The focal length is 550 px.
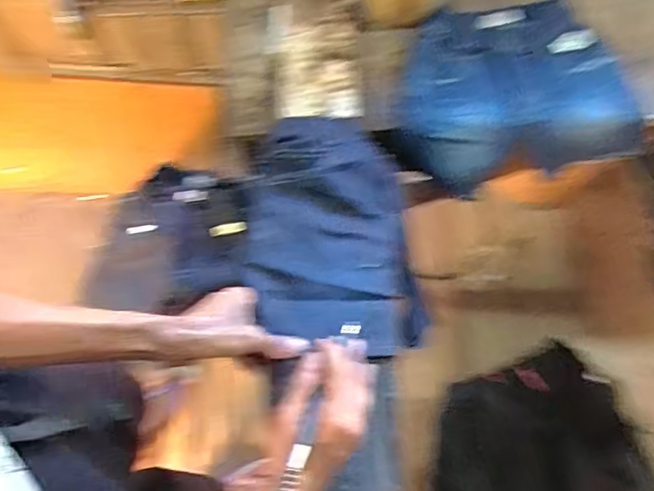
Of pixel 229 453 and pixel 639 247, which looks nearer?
pixel 229 453

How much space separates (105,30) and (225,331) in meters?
1.37

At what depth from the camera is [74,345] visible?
19.39 inches

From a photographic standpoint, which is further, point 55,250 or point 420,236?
point 420,236

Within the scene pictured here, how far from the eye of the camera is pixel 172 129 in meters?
2.03

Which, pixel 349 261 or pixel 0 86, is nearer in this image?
pixel 349 261

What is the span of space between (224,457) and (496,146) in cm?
105.5

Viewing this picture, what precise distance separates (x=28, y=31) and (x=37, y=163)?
565 millimetres

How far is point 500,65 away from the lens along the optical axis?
2.583 ft

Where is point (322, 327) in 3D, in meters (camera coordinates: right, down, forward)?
(-0.005, 0.094, 0.629)

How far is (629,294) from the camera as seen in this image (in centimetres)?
171.3

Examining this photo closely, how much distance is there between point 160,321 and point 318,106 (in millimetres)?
366

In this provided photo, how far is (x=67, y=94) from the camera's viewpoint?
1.93 m

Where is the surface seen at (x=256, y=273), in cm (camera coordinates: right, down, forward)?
(-8.3, 3.3, 65.0)

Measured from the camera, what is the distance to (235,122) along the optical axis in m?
0.77

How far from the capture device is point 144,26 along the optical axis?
1.56 meters

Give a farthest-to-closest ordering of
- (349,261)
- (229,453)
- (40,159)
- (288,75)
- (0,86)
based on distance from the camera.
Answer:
(40,159), (0,86), (229,453), (288,75), (349,261)

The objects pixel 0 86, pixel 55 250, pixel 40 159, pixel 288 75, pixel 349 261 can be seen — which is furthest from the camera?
pixel 40 159

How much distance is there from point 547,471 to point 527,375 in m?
0.25

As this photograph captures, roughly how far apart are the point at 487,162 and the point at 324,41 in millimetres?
294

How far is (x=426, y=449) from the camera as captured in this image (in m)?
1.40

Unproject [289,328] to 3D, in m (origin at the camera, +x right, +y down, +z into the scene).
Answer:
(-0.043, 0.094, 0.627)

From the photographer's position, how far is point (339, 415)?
542mm
